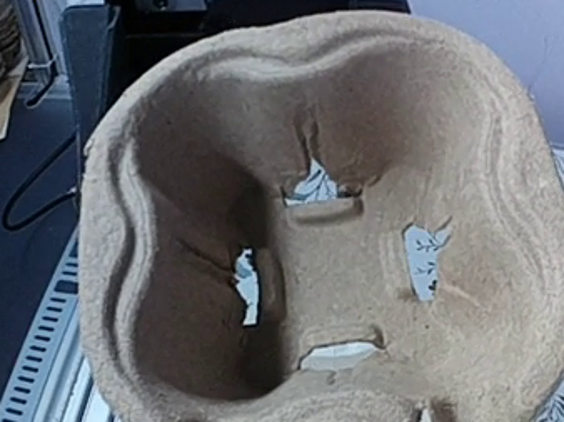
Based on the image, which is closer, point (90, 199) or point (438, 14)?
point (90, 199)

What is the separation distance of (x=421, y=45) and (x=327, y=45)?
0.021 metres

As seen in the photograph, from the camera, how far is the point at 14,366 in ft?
1.600

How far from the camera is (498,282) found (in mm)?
112

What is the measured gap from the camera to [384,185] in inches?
5.77

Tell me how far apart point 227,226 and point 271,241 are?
1.2 centimetres

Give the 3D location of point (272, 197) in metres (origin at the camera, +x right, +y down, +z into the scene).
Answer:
(-0.002, -0.004, 0.151)

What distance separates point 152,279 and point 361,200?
0.060 metres

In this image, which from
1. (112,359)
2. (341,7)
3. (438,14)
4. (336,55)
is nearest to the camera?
(112,359)

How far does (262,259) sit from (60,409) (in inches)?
15.79

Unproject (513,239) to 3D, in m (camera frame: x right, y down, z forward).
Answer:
(0.046, 0.006, 0.106)

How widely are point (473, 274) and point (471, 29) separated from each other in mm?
590

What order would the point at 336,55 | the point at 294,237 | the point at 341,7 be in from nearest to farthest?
the point at 336,55 → the point at 294,237 → the point at 341,7

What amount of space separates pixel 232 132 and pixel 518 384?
0.089 meters

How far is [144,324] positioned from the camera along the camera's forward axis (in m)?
0.113

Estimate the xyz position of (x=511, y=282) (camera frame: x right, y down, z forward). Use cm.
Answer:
(4.6, 1.4, 10.8)

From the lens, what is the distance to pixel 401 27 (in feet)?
0.402

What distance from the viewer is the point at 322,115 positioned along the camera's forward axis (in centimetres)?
13.8

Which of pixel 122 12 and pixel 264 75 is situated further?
pixel 122 12

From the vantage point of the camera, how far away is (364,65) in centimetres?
12.9

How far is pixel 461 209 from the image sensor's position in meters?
0.124

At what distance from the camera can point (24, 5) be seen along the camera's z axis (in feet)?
2.281
